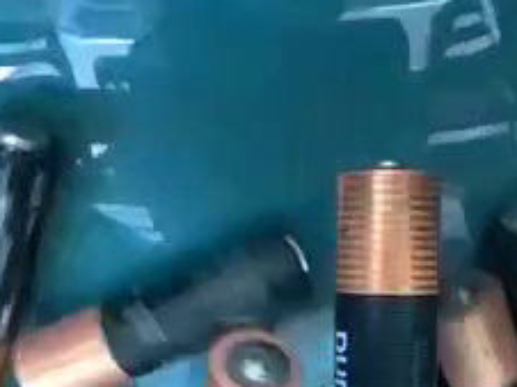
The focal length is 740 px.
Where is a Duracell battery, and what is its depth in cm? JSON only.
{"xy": [387, 298], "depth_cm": 9.4}
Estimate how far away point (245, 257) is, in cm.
11.8
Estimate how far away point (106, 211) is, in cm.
11.7
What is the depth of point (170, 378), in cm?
13.3
